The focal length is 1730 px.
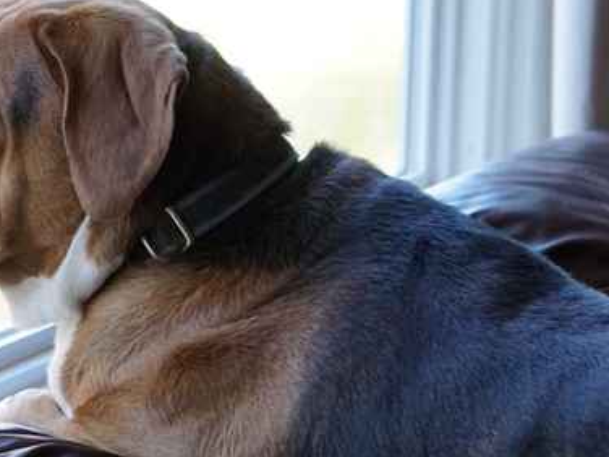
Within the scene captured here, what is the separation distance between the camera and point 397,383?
1.48 metres

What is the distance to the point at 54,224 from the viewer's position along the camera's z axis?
1.59 meters

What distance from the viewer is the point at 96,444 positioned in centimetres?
154

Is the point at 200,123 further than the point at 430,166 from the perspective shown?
No

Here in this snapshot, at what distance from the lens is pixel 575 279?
179 centimetres

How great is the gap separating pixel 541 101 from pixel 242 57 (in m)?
0.48

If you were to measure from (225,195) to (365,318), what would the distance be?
0.17 meters

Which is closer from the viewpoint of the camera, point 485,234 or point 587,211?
point 485,234

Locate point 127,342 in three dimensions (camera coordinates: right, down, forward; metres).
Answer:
(-0.16, 0.10, 1.59)

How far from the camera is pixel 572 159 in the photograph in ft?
6.68

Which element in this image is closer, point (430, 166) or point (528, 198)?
point (528, 198)

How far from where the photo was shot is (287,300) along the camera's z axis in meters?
1.56

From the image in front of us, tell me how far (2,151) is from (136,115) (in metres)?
0.15

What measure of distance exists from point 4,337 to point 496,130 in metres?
0.88

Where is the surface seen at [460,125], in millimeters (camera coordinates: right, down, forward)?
(244, -160, 2693)

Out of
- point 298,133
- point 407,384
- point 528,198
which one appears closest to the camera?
point 407,384

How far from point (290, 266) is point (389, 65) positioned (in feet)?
3.81

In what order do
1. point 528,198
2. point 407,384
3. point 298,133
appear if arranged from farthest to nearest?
point 298,133 → point 528,198 → point 407,384

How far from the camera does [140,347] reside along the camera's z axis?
1.58 m

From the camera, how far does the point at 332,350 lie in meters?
1.51

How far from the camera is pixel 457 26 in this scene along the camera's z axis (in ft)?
8.66

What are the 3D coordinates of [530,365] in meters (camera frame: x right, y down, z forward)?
(0.19, 0.12, 1.46)

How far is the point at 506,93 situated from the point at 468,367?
127cm
